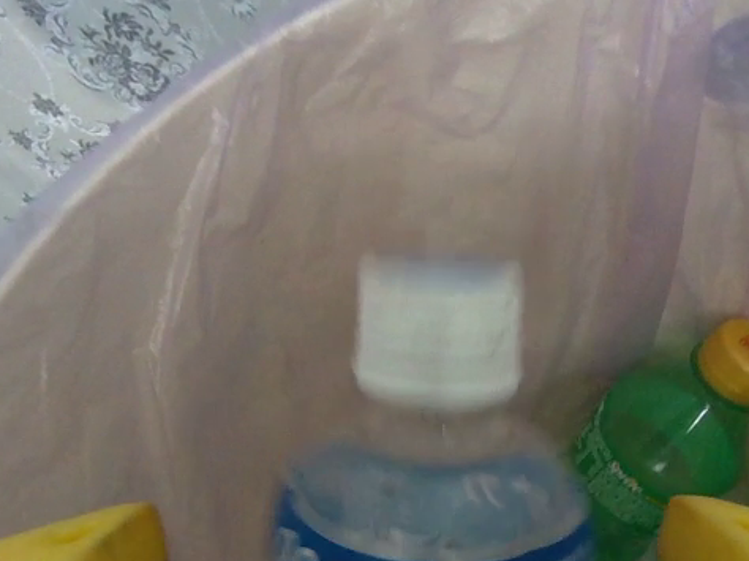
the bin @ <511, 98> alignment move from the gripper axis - right 27 mm / up 50 mm
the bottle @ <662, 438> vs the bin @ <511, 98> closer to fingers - the bin
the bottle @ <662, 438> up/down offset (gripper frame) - down 68 mm
